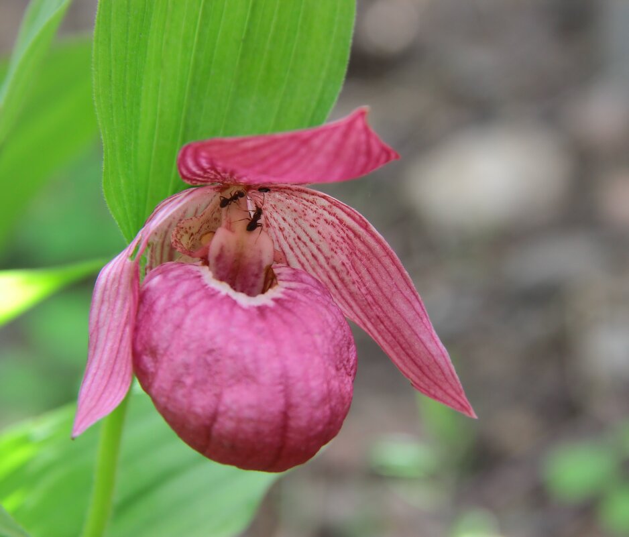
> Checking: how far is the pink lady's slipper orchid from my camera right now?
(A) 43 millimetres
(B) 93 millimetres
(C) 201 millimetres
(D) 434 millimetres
C
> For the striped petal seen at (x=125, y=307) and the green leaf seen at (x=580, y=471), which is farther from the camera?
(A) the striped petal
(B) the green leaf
B
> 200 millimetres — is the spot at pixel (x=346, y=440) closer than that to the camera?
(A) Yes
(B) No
B
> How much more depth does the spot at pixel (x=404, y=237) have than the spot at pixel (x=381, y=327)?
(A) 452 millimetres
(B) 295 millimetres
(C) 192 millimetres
A
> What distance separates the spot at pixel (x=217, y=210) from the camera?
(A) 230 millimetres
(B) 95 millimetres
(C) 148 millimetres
A
